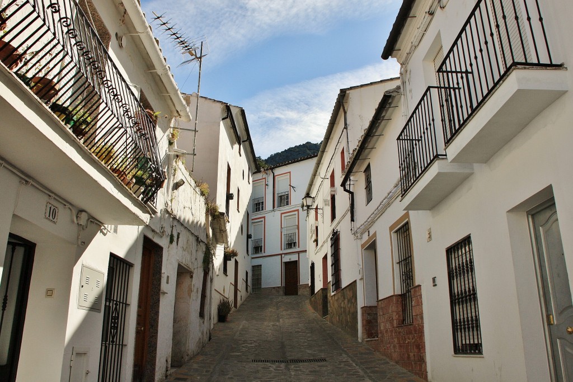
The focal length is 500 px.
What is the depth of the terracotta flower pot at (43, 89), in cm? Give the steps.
Edge pixels: (31, 89), (58, 89)
Physical size ~ 26.1 cm
Apparent size = 58 - 31 = 27 px
Depth = focal length * physical size / apparent size = 500 * 26.1 / 27 = 483.3 cm
